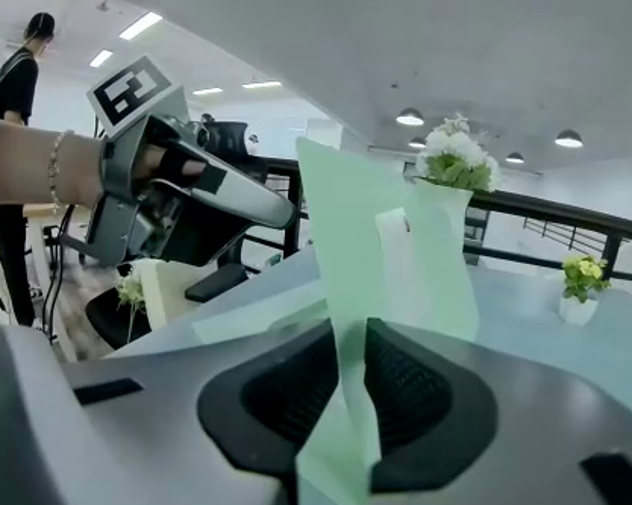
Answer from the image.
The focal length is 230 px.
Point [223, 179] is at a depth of 0.156m.
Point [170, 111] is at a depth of 0.141m.
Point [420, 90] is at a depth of 3.502m.
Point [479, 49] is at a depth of 2.008m.
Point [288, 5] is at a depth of 1.808m.
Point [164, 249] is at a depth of 0.197m.
